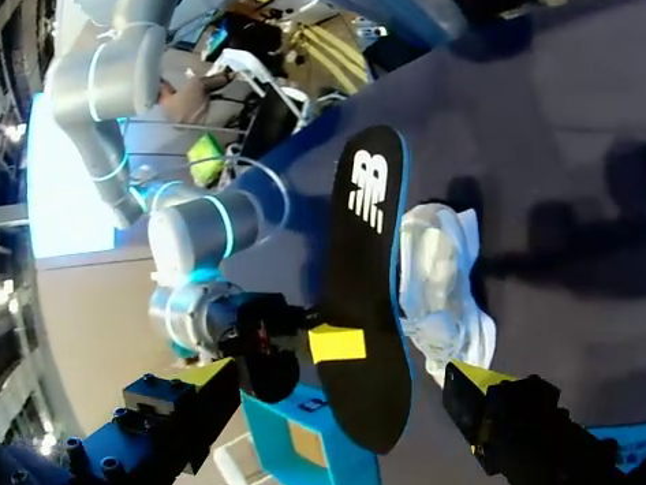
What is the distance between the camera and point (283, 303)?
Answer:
Roughly 0.287 metres.
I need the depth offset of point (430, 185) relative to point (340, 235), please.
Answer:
Roughly 0.220 metres.
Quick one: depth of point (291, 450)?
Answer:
Roughly 0.772 metres.
